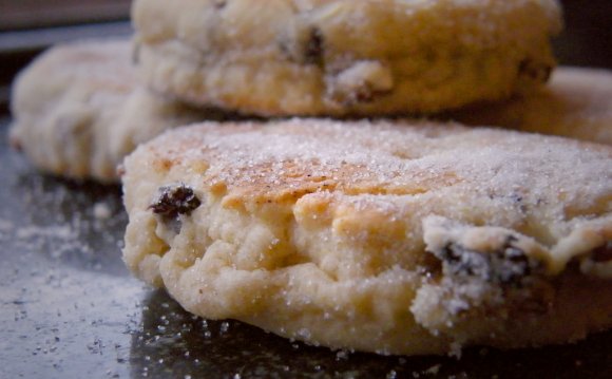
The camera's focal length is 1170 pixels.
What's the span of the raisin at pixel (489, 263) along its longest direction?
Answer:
~1.2 centimeters
